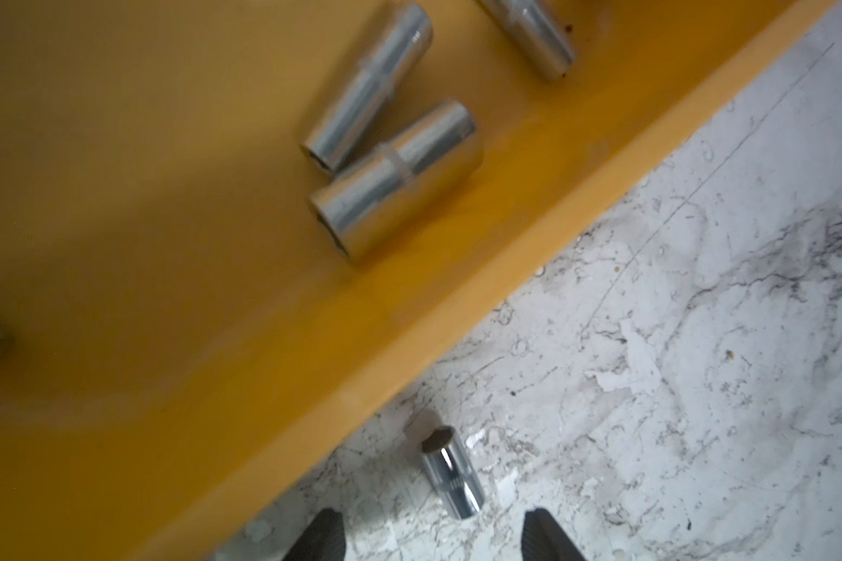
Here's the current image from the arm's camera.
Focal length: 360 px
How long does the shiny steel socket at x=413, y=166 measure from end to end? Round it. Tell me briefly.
Along its longest axis, the shiny steel socket at x=413, y=166 measures 4 cm.

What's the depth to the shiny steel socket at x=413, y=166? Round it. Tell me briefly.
The estimated depth of the shiny steel socket at x=413, y=166 from the camera is 9 cm.

